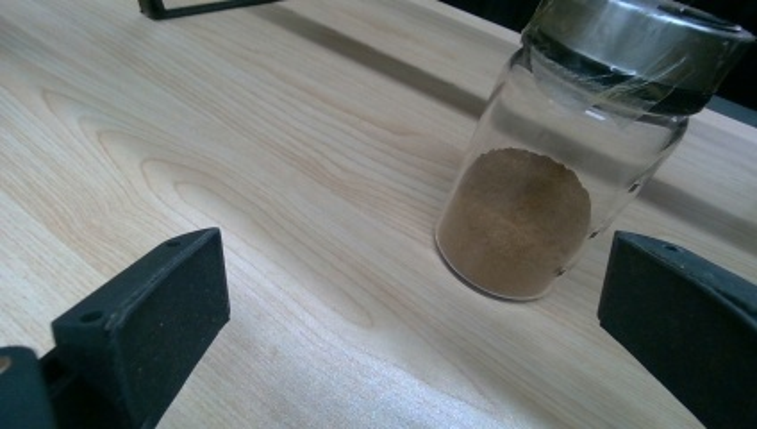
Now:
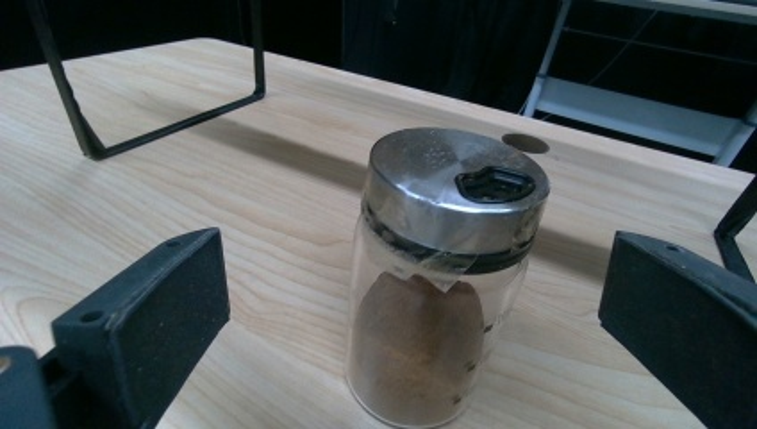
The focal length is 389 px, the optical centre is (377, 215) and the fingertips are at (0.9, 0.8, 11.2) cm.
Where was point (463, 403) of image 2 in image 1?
[558, 279]
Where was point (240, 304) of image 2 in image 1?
[322, 170]
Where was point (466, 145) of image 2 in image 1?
out of view
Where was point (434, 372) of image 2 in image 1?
[542, 242]
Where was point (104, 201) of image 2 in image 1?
[168, 57]
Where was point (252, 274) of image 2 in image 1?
[331, 147]
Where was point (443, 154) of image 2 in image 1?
out of view
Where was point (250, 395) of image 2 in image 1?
[344, 248]
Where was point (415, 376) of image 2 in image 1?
[520, 244]
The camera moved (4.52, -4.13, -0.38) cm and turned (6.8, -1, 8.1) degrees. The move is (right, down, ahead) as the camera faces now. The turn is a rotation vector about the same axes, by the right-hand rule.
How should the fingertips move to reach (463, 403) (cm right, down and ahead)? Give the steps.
Match in image 1: (558, 279)
Lens distortion: small
With the camera's turn undone = (558, 279) rotated by (-6.8, 1, -8.1) degrees = (581, 300)
Parallax in x = 581 − 463 = 118 px
Pixels from centre = 581 − 377 = 204 px
Depth = (focal length × move right − pixels from centre × move ahead) / parallax = (389 × 4.52 − 204 × (-0.38)) / 118 = (1758.28 − (-77.52)) / 118 = 1835.8 / 118 = 15.6 cm
Right of the camera = (x − centre x) × depth / focal length = (463 − 377) × 15.6 / 389 = 3.4 cm
Down from the camera = (y − centre y) × depth / focal length = (403 − 215) × 15.6 / 389 = 7.5 cm
Offset = (right, down, depth) − fingertips = (3.4, 7.5, 15.6) − (0.9, 0.8, 11.2) = (2.5, 6.7, 4.4) cm
Between the fingers? no
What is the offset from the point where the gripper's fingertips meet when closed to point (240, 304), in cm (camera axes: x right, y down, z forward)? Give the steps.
Match in image 1: (322, 170)
Lens distortion: small
With the camera's turn undone = (322, 170) rotated by (-6.8, 1, -8.1) degrees = (327, 224)
Parallax in x = 327 − 240 = 87 px
Pixels from centre = 327 − 377 = -50 px
Depth = (focal length × move right − pixels from centre × move ahead) / parallax = (389 × 4.52 − (-50) × (-0.38)) / 87 = (1758.28 − 19) / 87 = 1739.28 / 87 = 20.0 cm
Right of the camera = (x − centre x) × depth / focal length = (240 − 377) × 20.0 / 389 = -7.0 cm
Down from the camera = (y − centre y) × depth / focal length = (304 − 215) × 20.0 / 389 = 4.6 cm
Offset = (right, down, depth) − fingertips = (-7.0, 4.6, 20.0) − (0.9, 0.8, 11.2) = (-7.9, 3.8, 8.8) cm
Between the fingers? no
